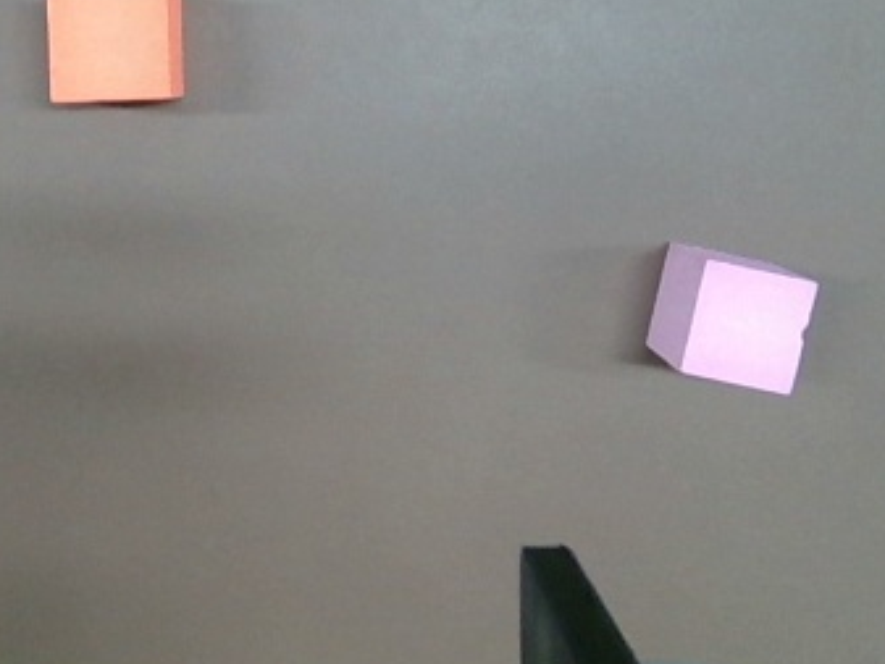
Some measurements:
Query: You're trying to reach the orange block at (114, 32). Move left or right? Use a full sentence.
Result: To grasp the orange block at (114, 32), the jaws have to slide left.
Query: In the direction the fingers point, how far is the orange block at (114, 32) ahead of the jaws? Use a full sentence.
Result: Looking down the gripper's axis, the fingertips are behind the orange block at (114, 32) by 36.6 cm.
